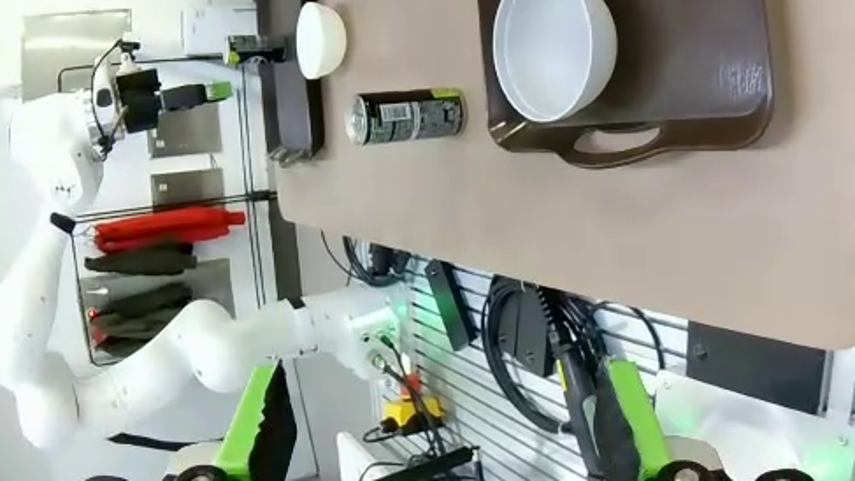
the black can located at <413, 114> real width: 5cm
